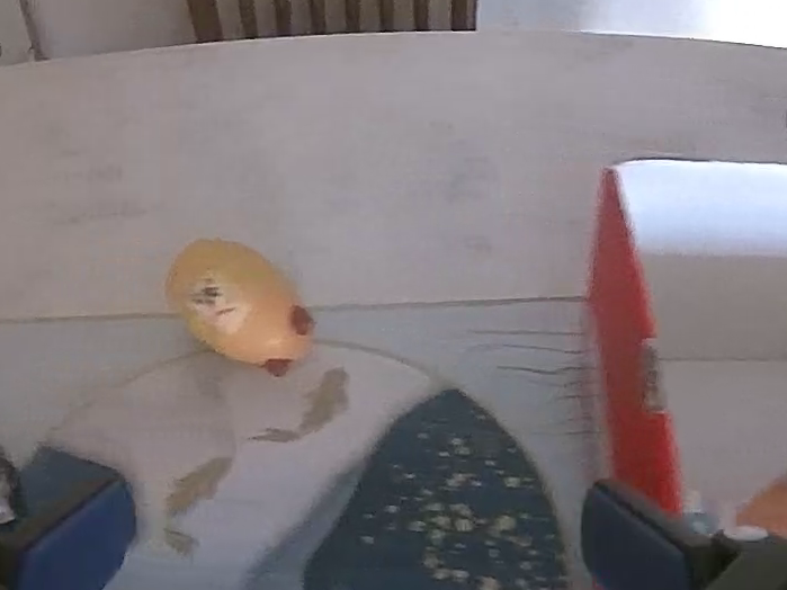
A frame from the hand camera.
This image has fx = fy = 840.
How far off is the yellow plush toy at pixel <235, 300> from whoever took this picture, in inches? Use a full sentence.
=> The distance from the camera to the yellow plush toy at pixel <235, 300> is 14.4 inches.
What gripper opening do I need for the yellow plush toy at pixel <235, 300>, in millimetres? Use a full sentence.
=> The estimated width of the yellow plush toy at pixel <235, 300> is 46 millimetres.
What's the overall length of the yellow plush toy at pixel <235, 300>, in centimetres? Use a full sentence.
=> The estimate for the length of the yellow plush toy at pixel <235, 300> is 7.5 centimetres.
